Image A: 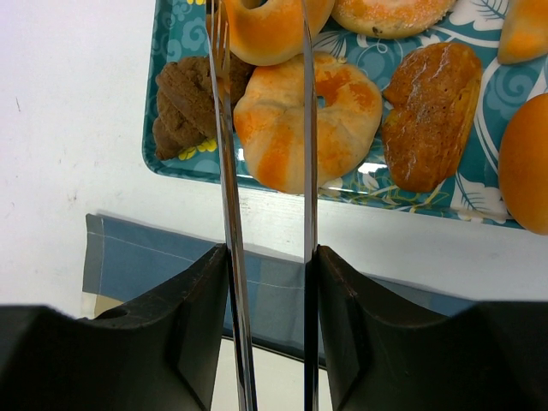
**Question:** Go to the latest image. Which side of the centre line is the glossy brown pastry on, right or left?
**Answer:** right

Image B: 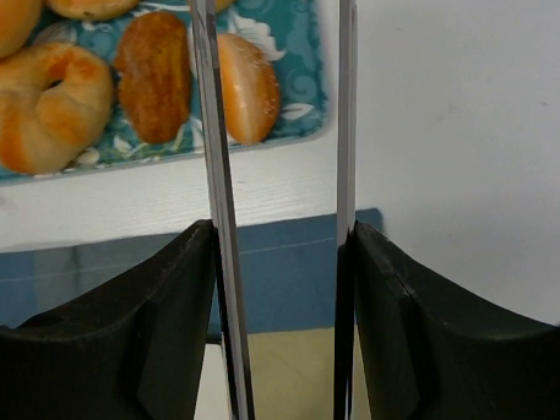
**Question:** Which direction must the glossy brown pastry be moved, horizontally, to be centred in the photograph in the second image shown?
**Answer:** right

